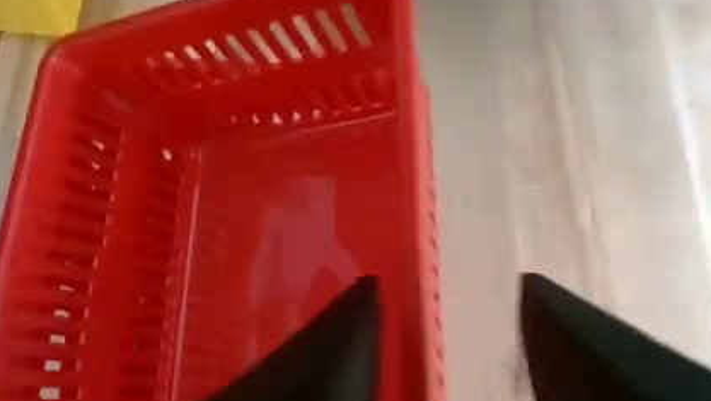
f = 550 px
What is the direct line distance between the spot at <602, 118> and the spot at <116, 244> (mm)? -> 214mm
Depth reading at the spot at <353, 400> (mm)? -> 73mm
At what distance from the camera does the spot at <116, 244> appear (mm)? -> 174mm
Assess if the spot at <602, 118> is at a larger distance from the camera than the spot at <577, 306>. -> yep
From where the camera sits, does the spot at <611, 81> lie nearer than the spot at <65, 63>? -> nope
